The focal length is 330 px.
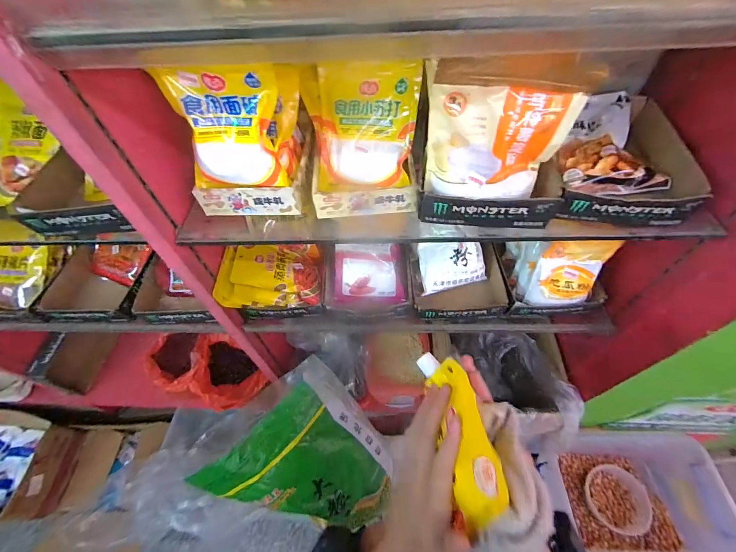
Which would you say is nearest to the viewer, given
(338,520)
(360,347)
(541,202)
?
(541,202)

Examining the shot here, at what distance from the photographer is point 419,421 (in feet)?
1.086

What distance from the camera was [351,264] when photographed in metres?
0.697

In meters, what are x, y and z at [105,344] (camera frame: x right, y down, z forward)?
(-0.865, 0.225, 1.079)

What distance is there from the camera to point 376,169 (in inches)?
19.63

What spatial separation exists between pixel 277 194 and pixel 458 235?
0.363 meters

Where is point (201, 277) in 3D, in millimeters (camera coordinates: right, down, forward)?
(-275, 3, 541)

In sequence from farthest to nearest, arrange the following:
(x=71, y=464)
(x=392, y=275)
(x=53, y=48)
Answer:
(x=71, y=464) > (x=392, y=275) > (x=53, y=48)

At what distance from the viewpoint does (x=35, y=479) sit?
98.6 cm

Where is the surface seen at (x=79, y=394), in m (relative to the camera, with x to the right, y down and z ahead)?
(-0.945, 0.387, 1.073)

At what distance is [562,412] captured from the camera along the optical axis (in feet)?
2.441

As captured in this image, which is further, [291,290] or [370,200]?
[291,290]

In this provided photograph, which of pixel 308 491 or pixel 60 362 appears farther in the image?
pixel 60 362

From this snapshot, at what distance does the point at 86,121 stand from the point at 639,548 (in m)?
1.368

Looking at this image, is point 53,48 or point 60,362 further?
point 60,362

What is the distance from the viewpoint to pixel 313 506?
0.753 metres

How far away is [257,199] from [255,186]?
2.0 centimetres

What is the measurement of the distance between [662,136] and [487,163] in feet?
1.051

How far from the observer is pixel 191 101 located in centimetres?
38.1

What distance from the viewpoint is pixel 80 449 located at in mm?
1089

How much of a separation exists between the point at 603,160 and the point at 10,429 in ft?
6.136

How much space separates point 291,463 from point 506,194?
2.294 feet

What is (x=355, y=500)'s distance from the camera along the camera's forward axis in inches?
31.64
